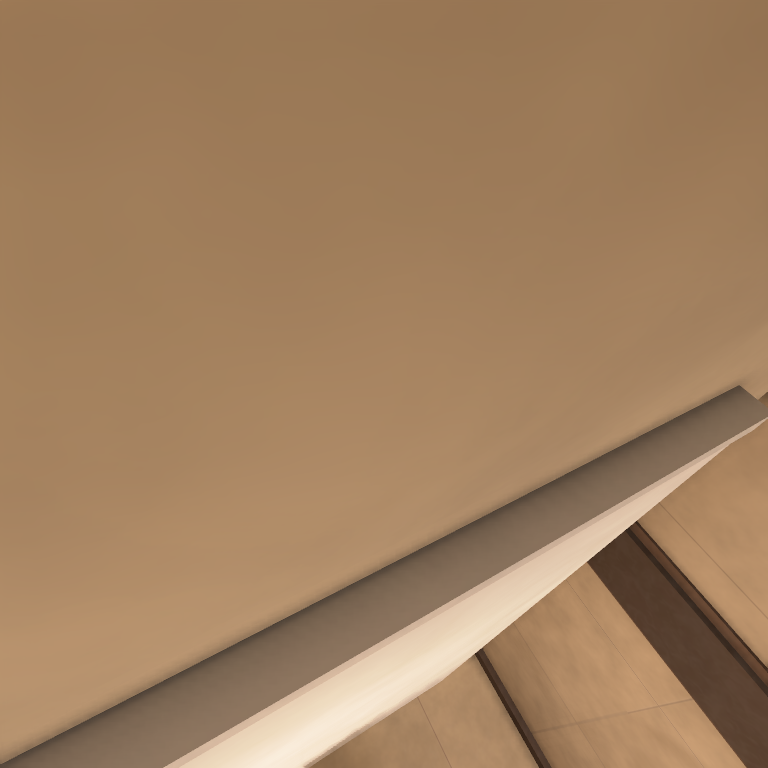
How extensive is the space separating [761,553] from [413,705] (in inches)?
71.42

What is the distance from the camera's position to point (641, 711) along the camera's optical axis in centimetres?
137.1

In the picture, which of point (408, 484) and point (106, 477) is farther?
point (408, 484)

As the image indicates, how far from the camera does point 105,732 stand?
1.079 feet

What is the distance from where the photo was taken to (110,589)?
217 mm

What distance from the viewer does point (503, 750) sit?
2084 mm

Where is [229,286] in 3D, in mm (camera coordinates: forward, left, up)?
(130, 43, 27)

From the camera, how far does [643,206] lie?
0.202m

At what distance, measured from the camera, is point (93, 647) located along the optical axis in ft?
0.829

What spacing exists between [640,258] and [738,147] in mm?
57

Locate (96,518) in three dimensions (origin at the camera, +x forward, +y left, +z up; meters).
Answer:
(0.175, 0.109, -0.051)

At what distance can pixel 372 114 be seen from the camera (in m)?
0.114

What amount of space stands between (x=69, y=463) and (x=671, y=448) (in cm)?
59.5

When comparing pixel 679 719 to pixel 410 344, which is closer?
pixel 410 344

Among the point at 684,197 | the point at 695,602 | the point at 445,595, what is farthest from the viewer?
the point at 695,602

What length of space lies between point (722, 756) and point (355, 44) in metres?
1.679

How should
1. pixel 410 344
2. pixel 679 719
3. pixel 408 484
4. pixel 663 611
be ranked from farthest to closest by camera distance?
1. pixel 679 719
2. pixel 663 611
3. pixel 408 484
4. pixel 410 344

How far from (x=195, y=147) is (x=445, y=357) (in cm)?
13.7

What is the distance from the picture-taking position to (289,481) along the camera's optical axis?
22.5 cm

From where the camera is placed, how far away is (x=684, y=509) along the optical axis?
3.383 ft

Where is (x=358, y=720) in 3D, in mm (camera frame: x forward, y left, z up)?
(1146, 63, -833)

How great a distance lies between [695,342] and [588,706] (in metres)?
1.746

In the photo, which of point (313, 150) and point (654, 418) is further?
point (654, 418)
